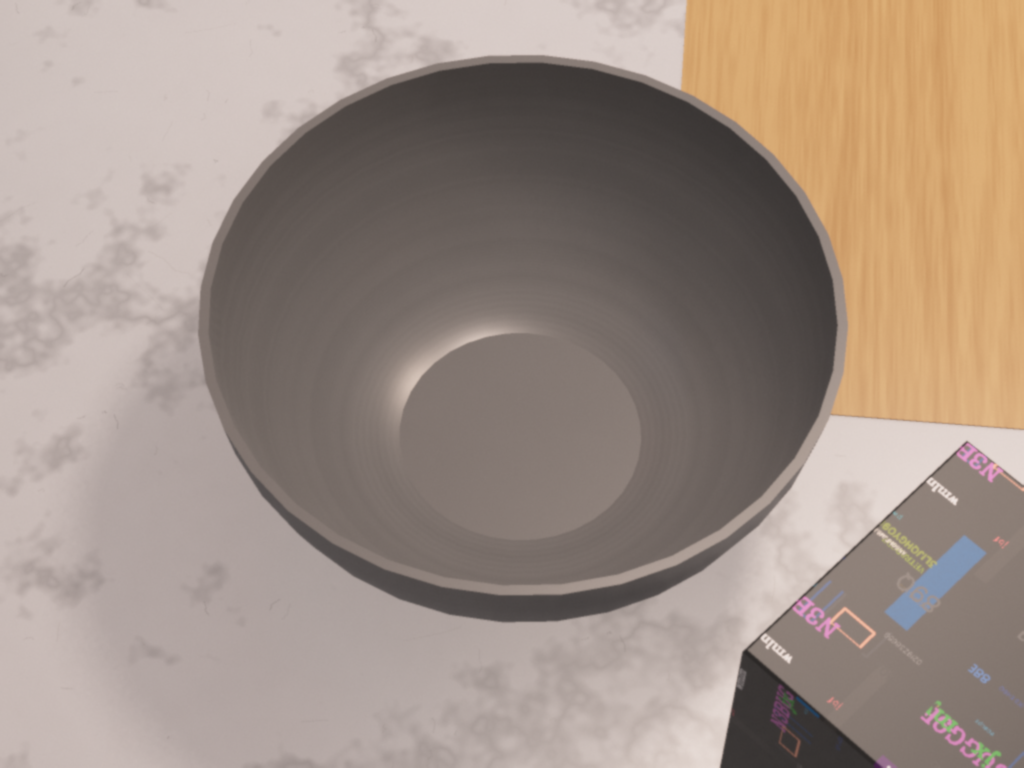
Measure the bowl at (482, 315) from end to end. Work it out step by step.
Real size ≈ 18.6 cm
Edges: (238, 193), (798, 473)
Apparent size = √((798 − 238)² + (473 − 193)²) = 626 px
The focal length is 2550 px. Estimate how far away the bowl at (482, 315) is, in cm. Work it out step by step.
Distance = focal length × real size ÷ apparent size = 2550 × 18.6 ÷ 626 = 75.8 cm
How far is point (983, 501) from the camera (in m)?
0.555
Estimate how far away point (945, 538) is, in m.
0.550
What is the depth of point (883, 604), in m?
0.541
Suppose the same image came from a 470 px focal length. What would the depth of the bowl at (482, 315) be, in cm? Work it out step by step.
Distance = focal length × real size ÷ apparent size = 470 × 18.6 ÷ 626 = 14.0 cm
